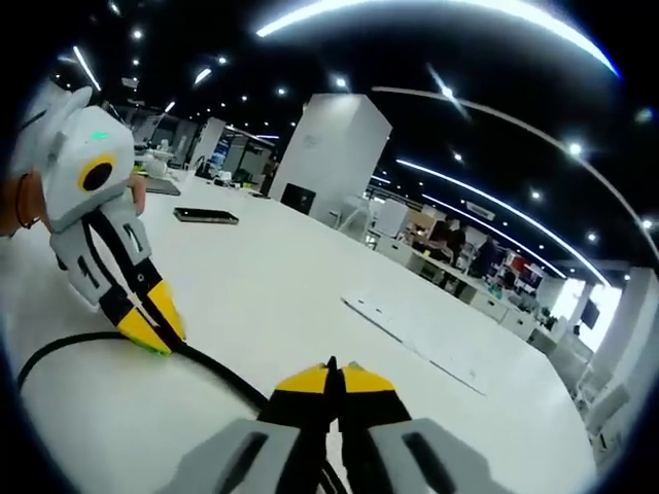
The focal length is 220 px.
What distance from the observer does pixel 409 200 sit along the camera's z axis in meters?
4.835

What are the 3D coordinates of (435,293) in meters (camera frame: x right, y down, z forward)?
(0.352, 0.108, 0.678)

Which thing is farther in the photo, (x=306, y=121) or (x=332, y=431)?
(x=306, y=121)

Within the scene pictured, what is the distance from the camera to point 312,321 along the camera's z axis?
0.266m

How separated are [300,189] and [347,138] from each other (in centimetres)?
94.8

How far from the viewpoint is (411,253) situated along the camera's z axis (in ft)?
7.055

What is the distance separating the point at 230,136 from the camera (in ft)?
14.716

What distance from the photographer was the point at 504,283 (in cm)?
243.6

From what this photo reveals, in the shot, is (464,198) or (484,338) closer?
(484,338)

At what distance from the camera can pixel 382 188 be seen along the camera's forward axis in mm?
4873

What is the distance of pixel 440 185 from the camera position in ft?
14.998

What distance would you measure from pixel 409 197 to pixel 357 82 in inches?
122.46

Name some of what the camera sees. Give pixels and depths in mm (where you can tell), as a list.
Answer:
- cable [211,368]
- dark phone [205,215]: 442 mm
- strip [412,345]: 296 mm

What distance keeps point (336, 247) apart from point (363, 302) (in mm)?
364

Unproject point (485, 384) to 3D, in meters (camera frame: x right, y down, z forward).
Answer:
(0.249, 0.199, 0.244)

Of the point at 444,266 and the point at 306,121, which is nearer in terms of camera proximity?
the point at 444,266

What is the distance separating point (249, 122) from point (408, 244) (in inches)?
194.44

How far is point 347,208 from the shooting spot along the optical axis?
8.182 feet
